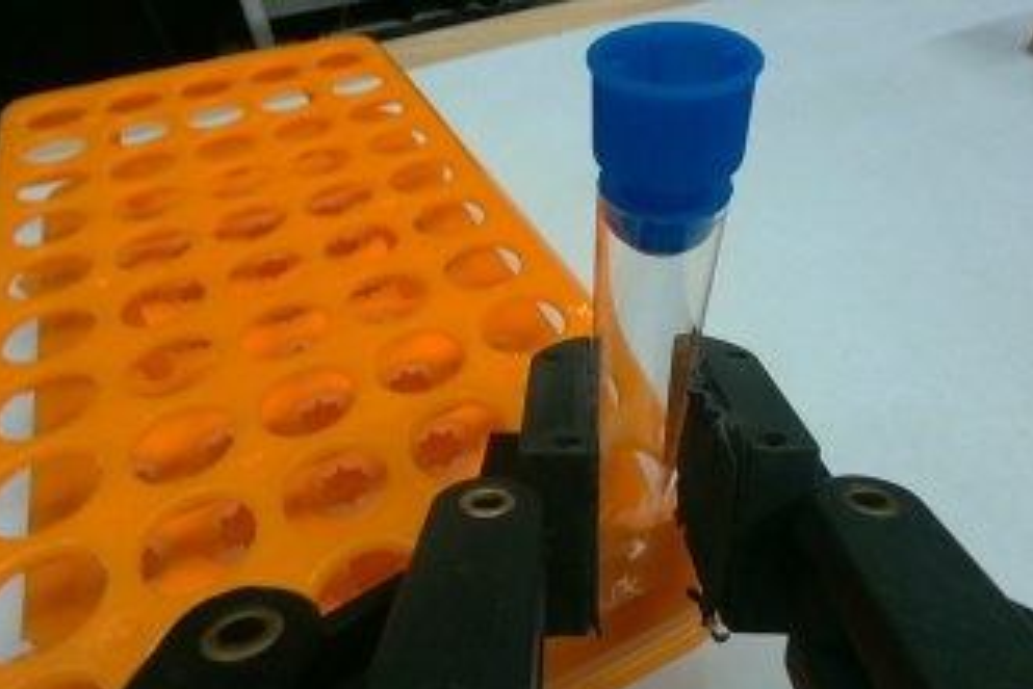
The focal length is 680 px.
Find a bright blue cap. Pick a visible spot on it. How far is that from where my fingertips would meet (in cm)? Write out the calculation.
Where the fingertips would meet: pixel (632, 420), depth ≈ 11.4 cm
Bright blue cap: pixel (678, 70), depth ≈ 5.7 cm
Forward = object depth - fingertip depth = 5.7 - 11.4 = -5.7 cm
Right of the fingertips ≈ -0.1 cm
Down from the fingertips ≈ -3.3 cm
Straight-line distance = √(forward² + right² + down²) = √((-5.7)² + (-0.1)² + (-3.3)²) = 6.6 cm
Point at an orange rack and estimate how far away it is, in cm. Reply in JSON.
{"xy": [273, 291], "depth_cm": 15.4}
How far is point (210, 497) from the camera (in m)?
0.116
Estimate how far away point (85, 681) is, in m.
0.095
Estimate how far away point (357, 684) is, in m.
0.065
